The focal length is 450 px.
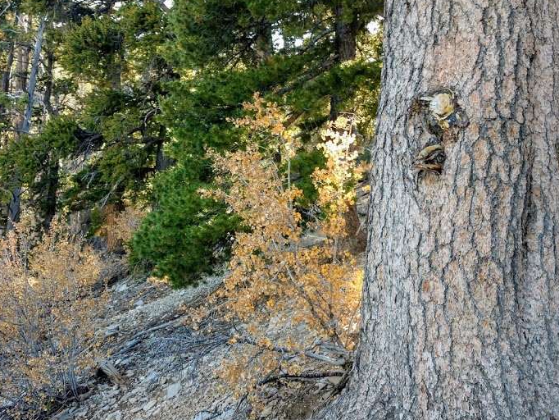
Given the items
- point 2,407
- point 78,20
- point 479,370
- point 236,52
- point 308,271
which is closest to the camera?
point 479,370

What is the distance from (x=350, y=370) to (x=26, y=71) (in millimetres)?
14586

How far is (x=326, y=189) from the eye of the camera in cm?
318

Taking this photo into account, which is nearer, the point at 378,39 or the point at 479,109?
the point at 479,109

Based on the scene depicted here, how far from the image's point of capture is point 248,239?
119 inches

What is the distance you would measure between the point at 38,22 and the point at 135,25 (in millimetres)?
5889

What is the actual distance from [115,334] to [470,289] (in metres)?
5.86

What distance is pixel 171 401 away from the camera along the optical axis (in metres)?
4.00

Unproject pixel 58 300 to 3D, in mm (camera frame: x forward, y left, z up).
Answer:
(4859, 2520, -1032)

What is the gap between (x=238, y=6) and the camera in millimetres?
5680

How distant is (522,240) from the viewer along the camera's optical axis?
1947mm

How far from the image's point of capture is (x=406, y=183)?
2.08 m

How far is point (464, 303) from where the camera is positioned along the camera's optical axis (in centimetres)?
195

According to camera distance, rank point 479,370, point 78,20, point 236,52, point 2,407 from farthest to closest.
point 78,20, point 236,52, point 2,407, point 479,370

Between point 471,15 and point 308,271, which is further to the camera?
point 308,271

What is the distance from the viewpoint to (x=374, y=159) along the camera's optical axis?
2.25 meters

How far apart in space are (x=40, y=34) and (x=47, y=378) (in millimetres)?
9608

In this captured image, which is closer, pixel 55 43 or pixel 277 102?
pixel 277 102

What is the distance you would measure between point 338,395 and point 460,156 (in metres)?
1.37

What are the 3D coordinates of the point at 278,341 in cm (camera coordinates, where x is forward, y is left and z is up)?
(412, 3, -119)

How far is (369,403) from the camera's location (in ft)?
7.11

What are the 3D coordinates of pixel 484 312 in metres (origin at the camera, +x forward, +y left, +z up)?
(1.93, -0.81, -0.41)

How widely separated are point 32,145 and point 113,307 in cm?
383
